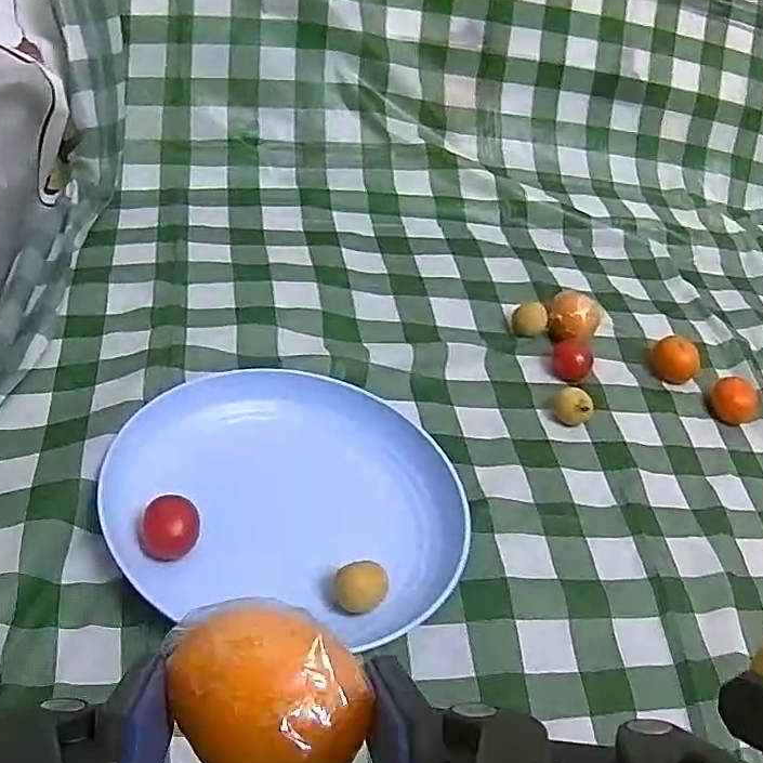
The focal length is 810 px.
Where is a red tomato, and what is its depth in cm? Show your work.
Location: (171, 518)
Edges: (168, 495), (168, 561)
Apparent span = 561 − 495 = 66 px
Actual span ≈ 3.3 cm
Distance = focal length × actual span ÷ apparent span = 810 × 3.3 ÷ 66 = 40.5 cm
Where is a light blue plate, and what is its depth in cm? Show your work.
Location: (303, 474)
Edges: (100, 472), (469, 536)
Apparent span = √((469 − 100)² + (536 − 472)²) = 375 px
Actual span ≈ 19.9 cm
Distance = focal length × actual span ÷ apparent span = 810 × 19.9 ÷ 375 = 43.0 cm
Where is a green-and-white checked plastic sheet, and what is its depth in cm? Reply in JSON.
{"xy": [423, 44], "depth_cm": 65.8}
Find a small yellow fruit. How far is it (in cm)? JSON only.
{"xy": [357, 592], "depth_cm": 39.1}
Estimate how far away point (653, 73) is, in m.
0.668
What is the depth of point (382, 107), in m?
0.679
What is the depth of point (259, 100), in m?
0.668
